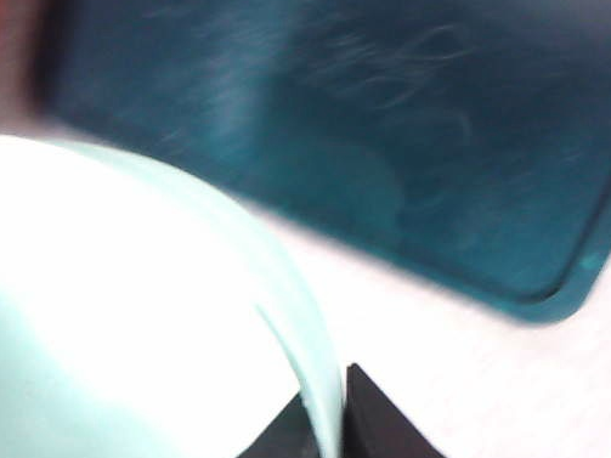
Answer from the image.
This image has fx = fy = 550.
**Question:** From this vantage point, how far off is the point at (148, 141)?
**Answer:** 25.8 cm

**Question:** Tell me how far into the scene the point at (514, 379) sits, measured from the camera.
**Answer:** 24.9 cm

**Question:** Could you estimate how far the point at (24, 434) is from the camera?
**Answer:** 15.5 cm

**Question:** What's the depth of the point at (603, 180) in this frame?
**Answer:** 22.3 cm

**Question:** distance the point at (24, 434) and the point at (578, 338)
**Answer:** 21.8 cm

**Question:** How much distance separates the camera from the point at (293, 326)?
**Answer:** 10.8 cm

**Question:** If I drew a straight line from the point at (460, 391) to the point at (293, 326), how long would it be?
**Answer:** 17.6 cm

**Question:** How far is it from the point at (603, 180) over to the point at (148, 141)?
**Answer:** 19.9 cm

